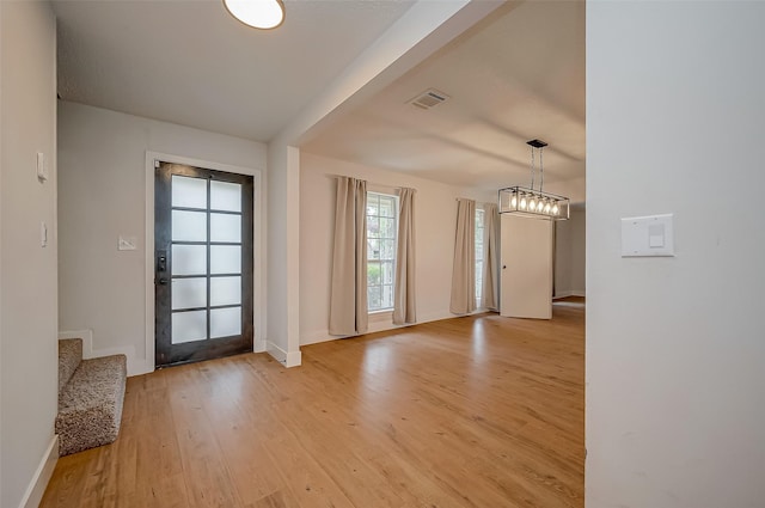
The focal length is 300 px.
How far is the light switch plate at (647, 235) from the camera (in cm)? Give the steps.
Opposite edges: (620, 235), (673, 235)
True size ≈ 13.9 cm
Size in pixels = 673 - 620 = 53 px
Distance from the camera = focal length · true size / size in pixels = 300 · 13.9 / 53 = 78.7 cm
